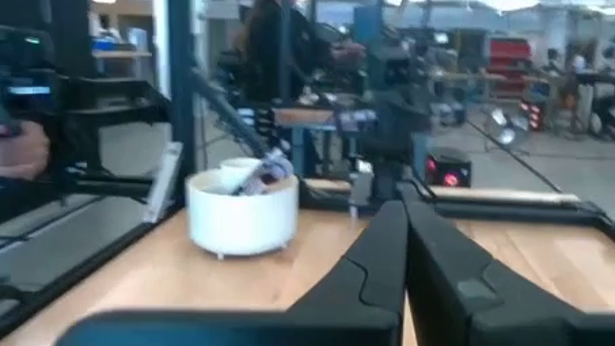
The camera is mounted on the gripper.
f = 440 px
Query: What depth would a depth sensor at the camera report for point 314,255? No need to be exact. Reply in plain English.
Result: Close to 61 cm.
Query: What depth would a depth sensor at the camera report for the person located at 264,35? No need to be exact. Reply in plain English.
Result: Close to 228 cm.
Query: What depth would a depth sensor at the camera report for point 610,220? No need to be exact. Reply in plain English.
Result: Close to 68 cm.
